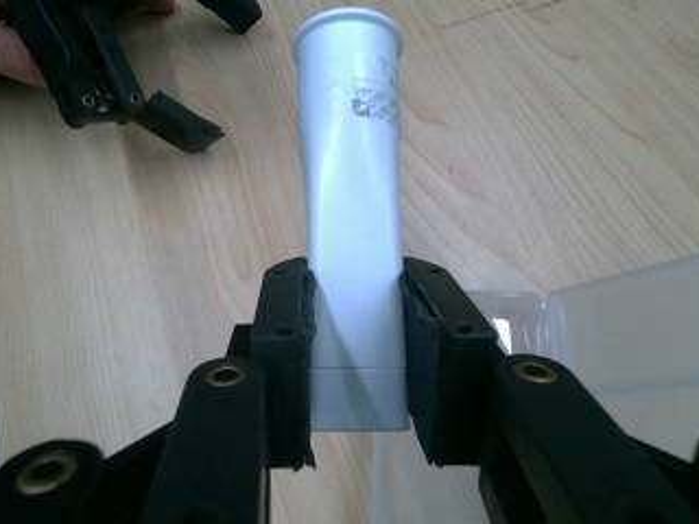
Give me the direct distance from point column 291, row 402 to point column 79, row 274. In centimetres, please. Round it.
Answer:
19 centimetres
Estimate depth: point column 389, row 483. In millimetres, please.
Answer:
196 millimetres
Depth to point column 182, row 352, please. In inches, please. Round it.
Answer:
8 inches
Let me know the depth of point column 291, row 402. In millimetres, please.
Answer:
75 millimetres
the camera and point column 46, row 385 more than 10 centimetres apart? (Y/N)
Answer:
Y
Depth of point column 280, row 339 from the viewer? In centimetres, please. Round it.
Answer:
7 centimetres
